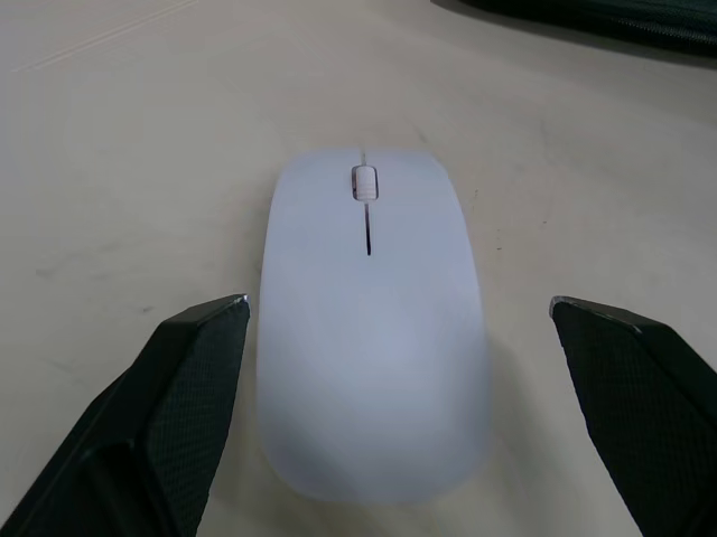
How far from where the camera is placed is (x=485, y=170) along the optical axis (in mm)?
163

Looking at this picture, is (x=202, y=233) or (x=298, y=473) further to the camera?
(x=202, y=233)

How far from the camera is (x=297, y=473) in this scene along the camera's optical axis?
88 mm

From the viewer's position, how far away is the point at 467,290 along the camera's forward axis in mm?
106

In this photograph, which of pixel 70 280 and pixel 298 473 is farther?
pixel 70 280

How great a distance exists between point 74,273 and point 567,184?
0.552 ft

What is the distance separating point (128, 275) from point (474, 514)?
115mm

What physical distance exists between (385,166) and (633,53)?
0.159m

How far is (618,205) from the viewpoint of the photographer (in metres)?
0.152

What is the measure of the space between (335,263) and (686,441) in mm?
76

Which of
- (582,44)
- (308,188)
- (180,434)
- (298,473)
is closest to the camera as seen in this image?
(180,434)

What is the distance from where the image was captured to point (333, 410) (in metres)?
0.090

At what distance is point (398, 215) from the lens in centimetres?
12.1

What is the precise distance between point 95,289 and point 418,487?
0.109 m

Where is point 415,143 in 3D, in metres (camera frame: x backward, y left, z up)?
(-0.171, -0.022, 0.048)

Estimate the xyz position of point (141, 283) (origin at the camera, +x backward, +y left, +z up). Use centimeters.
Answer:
(-13.3, 6.5, -0.5)

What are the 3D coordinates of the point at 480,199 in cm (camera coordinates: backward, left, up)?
(-15.4, -4.3, 2.4)

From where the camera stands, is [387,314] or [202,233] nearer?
[387,314]

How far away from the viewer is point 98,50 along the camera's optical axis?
0.714ft

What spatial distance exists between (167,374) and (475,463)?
6.7 cm

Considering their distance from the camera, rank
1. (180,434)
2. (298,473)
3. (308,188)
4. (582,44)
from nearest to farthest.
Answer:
(180,434) → (298,473) → (308,188) → (582,44)

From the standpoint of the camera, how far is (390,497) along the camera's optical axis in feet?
0.288

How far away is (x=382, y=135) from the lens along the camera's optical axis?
0.174m
